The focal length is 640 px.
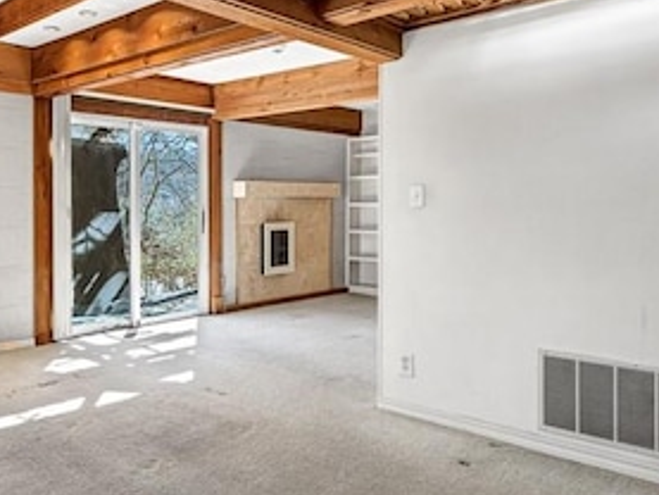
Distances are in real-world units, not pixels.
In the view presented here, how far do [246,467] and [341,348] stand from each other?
2666 millimetres

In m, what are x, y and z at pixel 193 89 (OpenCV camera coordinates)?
(-1.47, -1.69, 6.54)

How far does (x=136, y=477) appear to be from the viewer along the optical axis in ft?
9.56

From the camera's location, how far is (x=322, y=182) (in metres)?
8.70

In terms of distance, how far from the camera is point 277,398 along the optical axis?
423 cm

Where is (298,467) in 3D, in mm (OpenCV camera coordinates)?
(-180, 1052, 3167)

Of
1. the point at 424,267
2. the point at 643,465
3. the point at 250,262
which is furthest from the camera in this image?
the point at 250,262

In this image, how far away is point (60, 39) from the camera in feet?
15.2

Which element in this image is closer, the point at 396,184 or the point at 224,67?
the point at 396,184

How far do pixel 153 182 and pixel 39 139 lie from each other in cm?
149

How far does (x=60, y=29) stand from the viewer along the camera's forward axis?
4.31m

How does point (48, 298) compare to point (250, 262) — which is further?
point (250, 262)

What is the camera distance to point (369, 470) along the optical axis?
10.5 ft

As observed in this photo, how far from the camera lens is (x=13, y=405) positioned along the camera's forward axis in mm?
3739

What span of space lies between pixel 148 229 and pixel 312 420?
3.31 m

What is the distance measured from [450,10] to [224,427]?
2669 millimetres

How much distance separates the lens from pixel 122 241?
613cm

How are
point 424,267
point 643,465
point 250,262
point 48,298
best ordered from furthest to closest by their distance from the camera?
point 250,262
point 48,298
point 424,267
point 643,465

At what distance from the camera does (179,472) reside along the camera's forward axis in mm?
2996

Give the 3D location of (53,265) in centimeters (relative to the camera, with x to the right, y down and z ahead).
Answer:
(-247, 16, 534)

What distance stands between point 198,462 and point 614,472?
1978 millimetres

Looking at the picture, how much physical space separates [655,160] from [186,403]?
2864 mm

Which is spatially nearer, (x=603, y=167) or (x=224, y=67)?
(x=603, y=167)
